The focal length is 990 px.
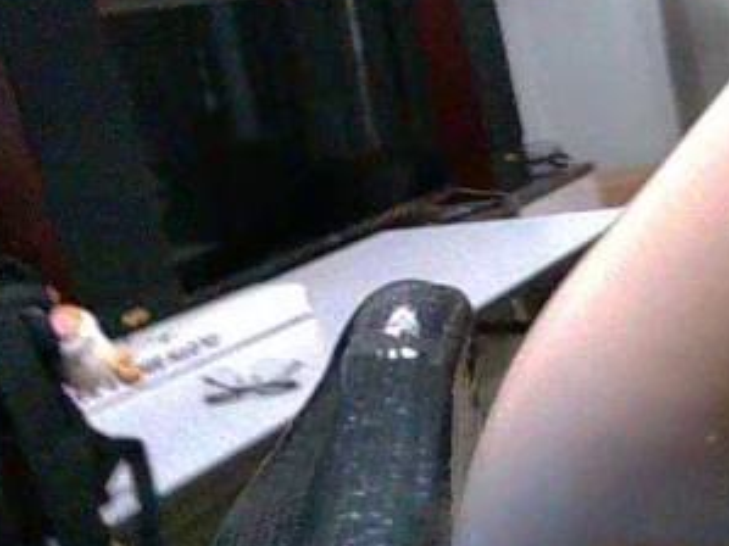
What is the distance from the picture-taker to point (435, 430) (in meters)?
0.071

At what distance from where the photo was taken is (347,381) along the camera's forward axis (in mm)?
75

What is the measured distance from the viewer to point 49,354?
905 millimetres

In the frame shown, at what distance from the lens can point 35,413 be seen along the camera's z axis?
2.812 feet

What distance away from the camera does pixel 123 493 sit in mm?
1013
